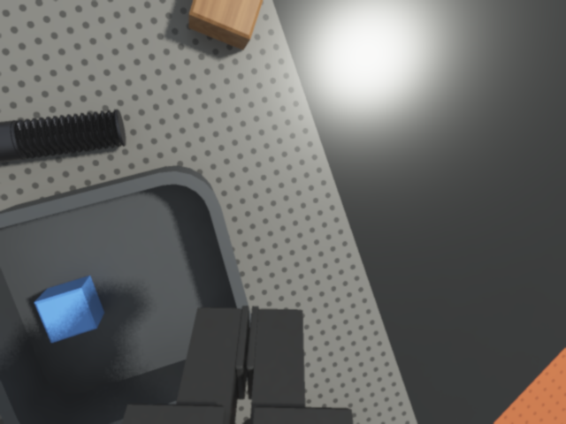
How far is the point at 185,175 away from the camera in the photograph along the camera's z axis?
0.210 metres

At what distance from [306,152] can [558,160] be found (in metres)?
0.180

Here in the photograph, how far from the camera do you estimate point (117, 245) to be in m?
0.249

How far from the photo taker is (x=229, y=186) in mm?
260

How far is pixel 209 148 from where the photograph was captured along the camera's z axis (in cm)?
25.4

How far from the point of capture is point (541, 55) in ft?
0.948

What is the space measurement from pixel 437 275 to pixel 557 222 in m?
0.098

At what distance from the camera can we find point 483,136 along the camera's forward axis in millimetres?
290

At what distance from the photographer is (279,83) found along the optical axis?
0.839ft

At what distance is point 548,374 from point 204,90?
4.670ft

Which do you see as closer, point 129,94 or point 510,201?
point 129,94

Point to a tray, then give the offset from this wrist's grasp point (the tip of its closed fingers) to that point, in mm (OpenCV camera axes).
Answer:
[134, 284], offset (-75, 7, 114)

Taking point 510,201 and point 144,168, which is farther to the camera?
point 510,201

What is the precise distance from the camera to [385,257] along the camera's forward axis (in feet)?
0.951

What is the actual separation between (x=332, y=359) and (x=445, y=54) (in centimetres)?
20.9

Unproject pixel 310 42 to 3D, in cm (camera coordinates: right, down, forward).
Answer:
(1.6, -9.8, 25.7)

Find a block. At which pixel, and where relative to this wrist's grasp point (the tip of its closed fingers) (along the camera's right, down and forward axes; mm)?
(225, 19), offset (-18, -128, 74)

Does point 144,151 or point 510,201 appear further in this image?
point 510,201

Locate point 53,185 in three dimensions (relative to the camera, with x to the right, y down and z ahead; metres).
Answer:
(-0.125, -0.014, 0.240)

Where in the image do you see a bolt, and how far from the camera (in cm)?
(60, 135), 21.6 cm
